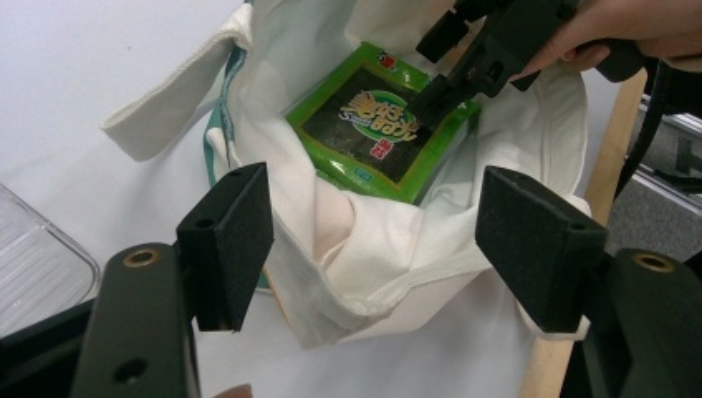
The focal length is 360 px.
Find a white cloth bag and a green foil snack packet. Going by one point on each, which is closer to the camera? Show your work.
White cloth bag: at (373, 259), depth ≈ 18.9 cm
Green foil snack packet: at (376, 153), depth ≈ 25.1 cm
Depths: 18.9 < 25.1
Closer to the camera: white cloth bag
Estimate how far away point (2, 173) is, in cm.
22.4
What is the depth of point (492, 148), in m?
0.257
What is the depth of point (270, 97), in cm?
23.0
